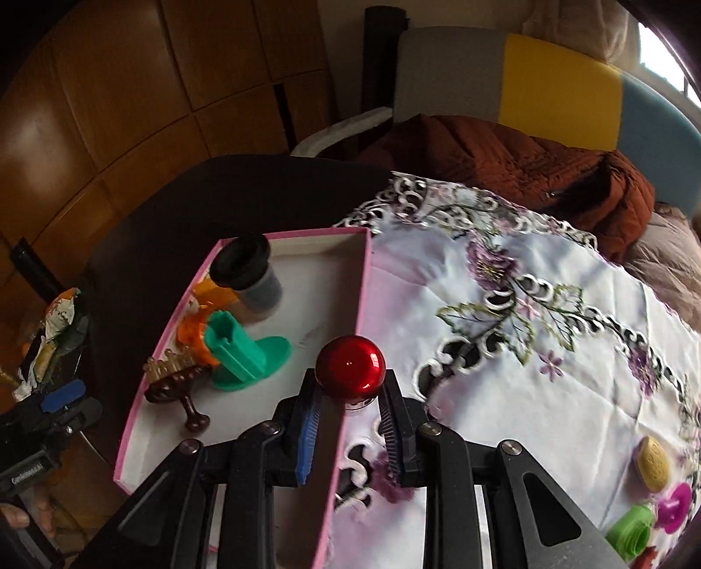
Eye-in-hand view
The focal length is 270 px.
Q: From where this photo was taken, how far away is the spot at pixel x=389, y=154?
A: about 65.1 centimeters
Q: The spot at pixel x=278, y=252 closer than the spot at pixel x=295, y=81? Write 1 for yes and 0 for no.
A: 1
Q: Give me the range from the camera to the spot at pixel x=439, y=197.
A: about 30.7 centimeters
Q: Tell me how far into the scene the spot at pixel x=146, y=433 sits, measured from the camera.
A: about 17.6 centimeters
Q: Find the distance between the spot at pixel x=250, y=123 and the camera.
A: about 84.7 centimeters
Q: Tell me the distance between the camera and the spot at pixel x=304, y=222.
A: about 34.1 centimeters
Q: how far apart the spot at pixel x=278, y=252 and the spot at pixel x=250, y=123
A: about 92.5 centimeters
